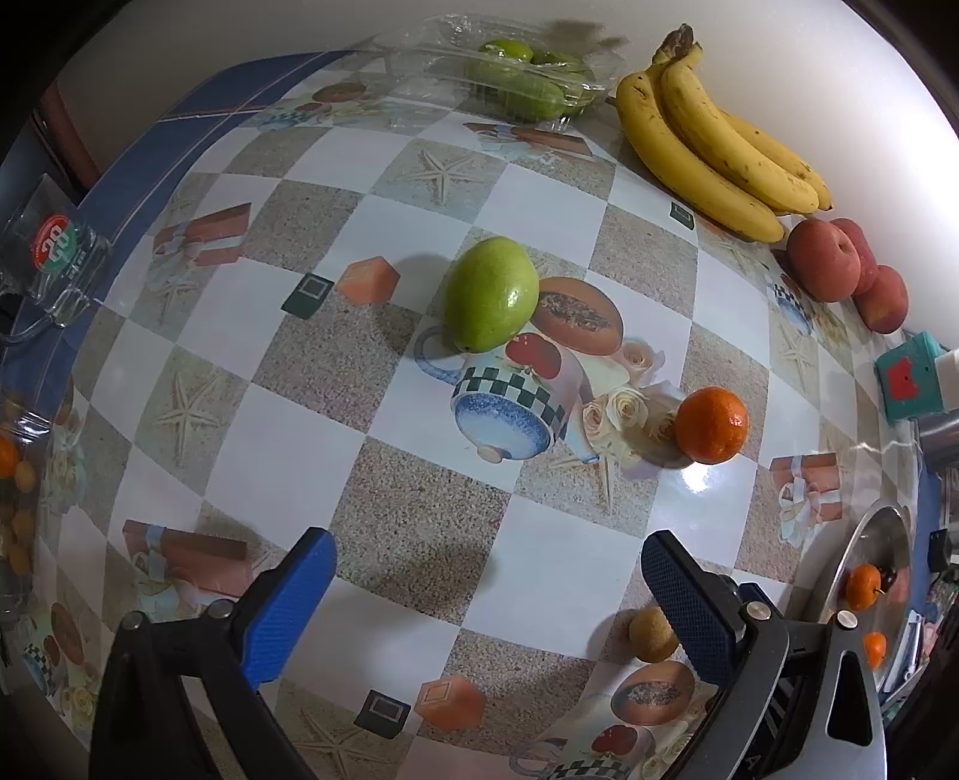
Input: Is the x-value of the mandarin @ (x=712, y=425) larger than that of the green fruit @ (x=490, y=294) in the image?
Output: yes
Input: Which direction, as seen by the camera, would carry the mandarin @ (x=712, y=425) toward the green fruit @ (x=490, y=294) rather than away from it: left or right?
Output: left
